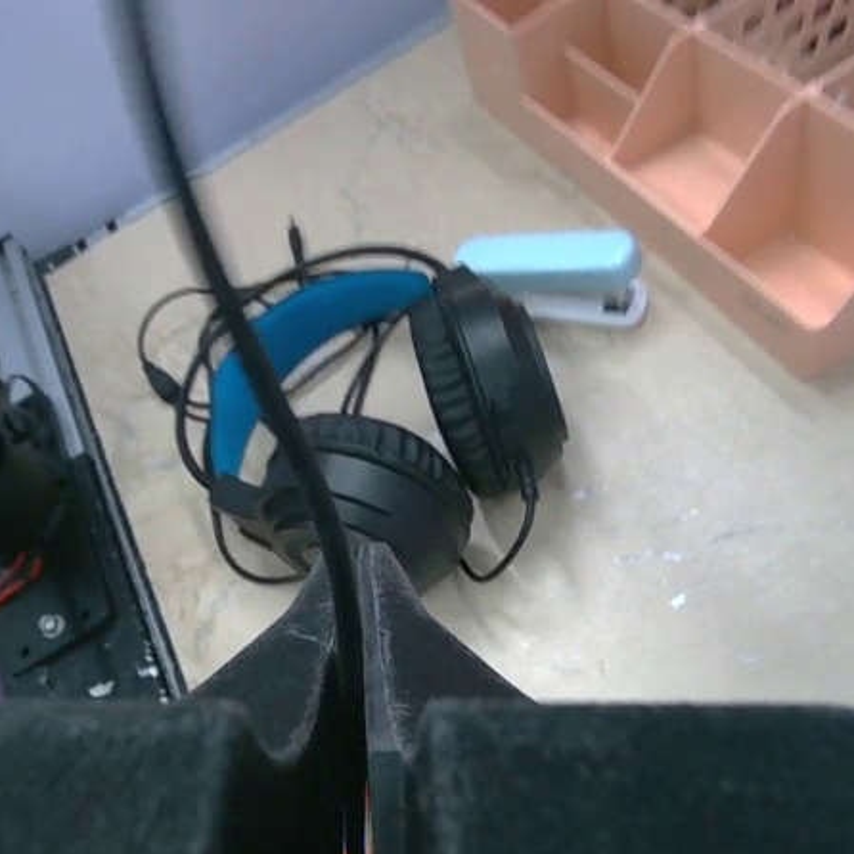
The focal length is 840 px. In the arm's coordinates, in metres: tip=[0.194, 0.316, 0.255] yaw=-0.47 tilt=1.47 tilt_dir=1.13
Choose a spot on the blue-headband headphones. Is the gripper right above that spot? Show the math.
Blue-headband headphones: pixel (399, 487)
Where the gripper would land: (560, 813)
Offset right in the picture ≈ -0.039 m
Offset up in the picture ≈ 0.117 m
Picture right, in the arm's axes = (cos(yaw), sin(yaw)) = (cos(-0.47), sin(-0.47)) = (0.892, -0.453)
Picture up, in the arm's axes = (-sin(yaw), cos(yaw)) = (0.453, 0.892)
Move = offset right × picture right + offset up × picture up = -0.039 × (0.892, -0.453) + 0.117 × (0.453, 0.892) = (0.018, 0.122) m
Goal = tip + move = (0.194, 0.316) + (0.018, 0.122) = (0.212, 0.438) m
Distance to move = √(0.018² + 0.122²) = 0.123 m
Lined up (within 0.02 m)? 0.123 ≥ 0.02, so no
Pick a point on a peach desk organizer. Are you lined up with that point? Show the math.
Peach desk organizer: pixel (814, 142)
Where the gripper would land: (560, 813)
Offset right in the picture ≈ 0.169 m
Offset up in the picture ≈ 0.277 m
Picture right, in the arm's axes = (cos(yaw), sin(yaw)) = (cos(-0.47), sin(-0.47)) = (0.892, -0.453)
Picture up, in the arm's axes = (-sin(yaw), cos(yaw)) = (0.453, 0.892)
Move = offset right × picture right + offset up × picture up = 0.169 × (0.892, -0.453) + 0.277 × (0.453, 0.892) = (0.276, 0.171) m
Goal = tip + move = (0.194, 0.316) + (0.276, 0.171) = (0.470, 0.487) m
Distance to move = √(0.276² + 0.171²) = 0.325 m
Lined up (within 0.02 m)? 0.325 ≥ 0.02, so no
